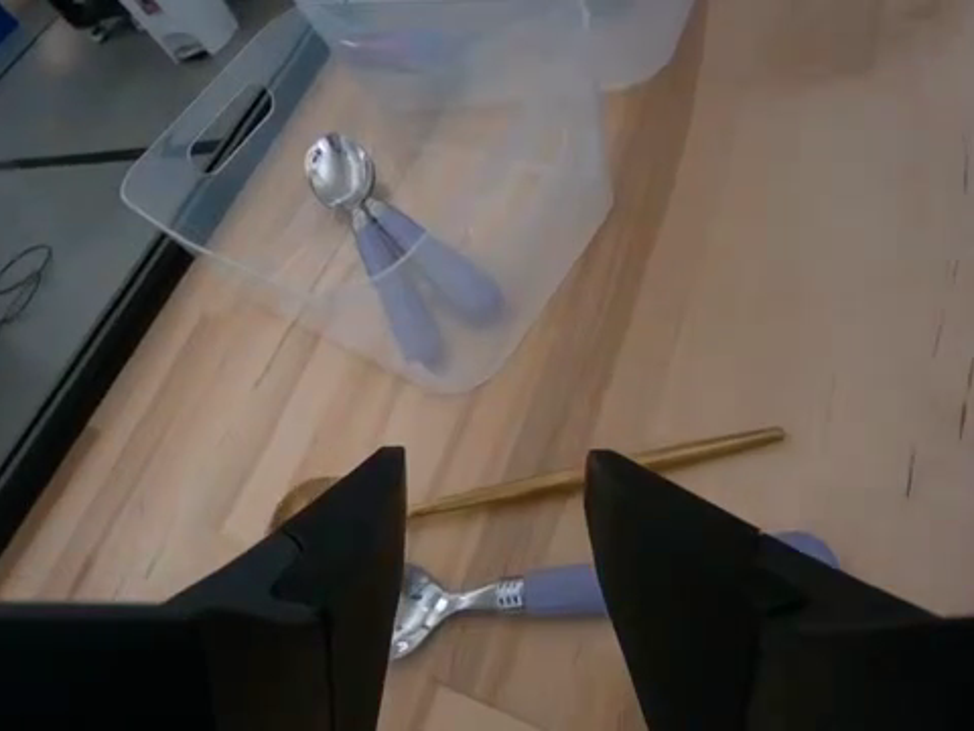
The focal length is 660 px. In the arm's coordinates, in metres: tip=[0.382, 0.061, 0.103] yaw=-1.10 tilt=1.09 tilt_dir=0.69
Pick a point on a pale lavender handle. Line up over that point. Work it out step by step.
Pale lavender handle: at (561, 589)
Going straight down, the gripper lands at: (632, 663)
Error right in the image ≈ -0.016 m
Error up in the image ≈ 0.021 m
Image right, in the arm's axes = (cos(yaw), sin(yaw)) = (cos(-1.10), sin(-1.10)) = (0.454, -0.891)
Image up, in the arm's axes = (-sin(yaw), cos(yaw)) = (0.891, 0.454)
Move = error right × image right + error up × image up = -0.016 × (0.454, -0.891) + 0.021 × (0.891, 0.454) = (0.011, 0.024) m
Goal = tip + move = (0.382, 0.061) + (0.011, 0.024) = (0.393, 0.085) m
Length of the move = √(0.011² + 0.024²) = 0.026 m
Already lined up (within 0.02 m)? 0.026 ≥ 0.02, so no
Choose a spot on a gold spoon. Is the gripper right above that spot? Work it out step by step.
Gold spoon: at (701, 449)
Going straight down, the gripper lands at: (632, 663)
Error right in the image ≈ 0.034 m
Error up in the image ≈ 0.059 m
Image right, in the arm's axes = (cos(yaw), sin(yaw)) = (cos(-1.10), sin(-1.10)) = (0.454, -0.891)
Image up, in the arm's axes = (-sin(yaw), cos(yaw)) = (0.891, 0.454)
Move = error right × image right + error up × image up = 0.034 × (0.454, -0.891) + 0.059 × (0.891, 0.454) = (0.068, -0.004) m
Goal = tip + move = (0.382, 0.061) + (0.068, -0.004) = (0.450, 0.057) m
Length of the move = √(0.068² + (-0.004)²) = 0.068 m
Lined up (within 0.02 m)? 0.068 ≥ 0.02, so no
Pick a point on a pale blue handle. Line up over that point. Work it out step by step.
Pale blue handle: at (467, 287)
Going straight down, the gripper lands at: (632, 663)
Error right in the image ≈ -0.039 m
Error up in the image ≈ 0.155 m
Image right, in the arm's axes = (cos(yaw), sin(yaw)) = (cos(-1.10), sin(-1.10)) = (0.454, -0.891)
Image up, in the arm's axes = (-sin(yaw), cos(yaw)) = (0.891, 0.454)
Move = error right × image right + error up × image up = -0.039 × (0.454, -0.891) + 0.155 × (0.891, 0.454) = (0.120, 0.105) m
Goal = tip + move = (0.382, 0.061) + (0.120, 0.105) = (0.502, 0.166) m
Length of the move = √(0.120² + 0.105²) = 0.159 m
Already lined up (within 0.02 m)? 0.159 ≥ 0.02, so no
